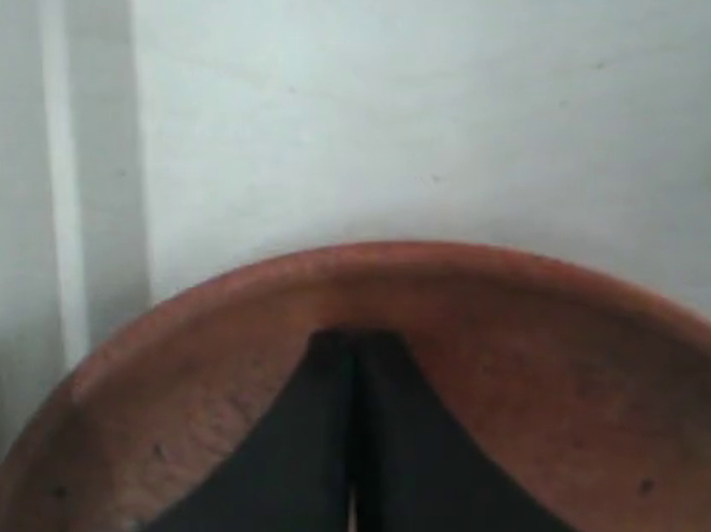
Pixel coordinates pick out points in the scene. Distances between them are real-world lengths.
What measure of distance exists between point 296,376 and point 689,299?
5.8cm

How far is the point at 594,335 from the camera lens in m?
0.116

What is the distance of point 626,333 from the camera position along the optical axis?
0.378 feet

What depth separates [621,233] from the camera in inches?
4.75

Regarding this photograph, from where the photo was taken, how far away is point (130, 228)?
0.132 m

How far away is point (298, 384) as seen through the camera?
0.099 metres

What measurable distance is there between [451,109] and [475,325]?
0.102 ft

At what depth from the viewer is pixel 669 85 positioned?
116 mm

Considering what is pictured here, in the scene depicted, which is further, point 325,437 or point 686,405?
point 686,405

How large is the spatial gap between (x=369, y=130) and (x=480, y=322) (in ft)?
0.105

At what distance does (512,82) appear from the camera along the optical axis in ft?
0.390

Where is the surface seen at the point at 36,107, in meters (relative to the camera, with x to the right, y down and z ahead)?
(-0.051, -0.025, 0.131)

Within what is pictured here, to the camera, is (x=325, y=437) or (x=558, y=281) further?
(x=558, y=281)

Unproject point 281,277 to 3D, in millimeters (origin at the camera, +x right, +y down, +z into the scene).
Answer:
(-10, 2, 118)

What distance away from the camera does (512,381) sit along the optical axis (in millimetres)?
120

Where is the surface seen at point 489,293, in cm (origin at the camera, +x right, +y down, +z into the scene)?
(1.8, 0.4, 11.6)

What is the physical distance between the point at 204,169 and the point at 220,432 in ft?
0.130

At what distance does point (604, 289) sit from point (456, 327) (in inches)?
0.80

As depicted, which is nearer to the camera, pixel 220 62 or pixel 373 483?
pixel 373 483

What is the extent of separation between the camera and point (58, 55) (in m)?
0.129
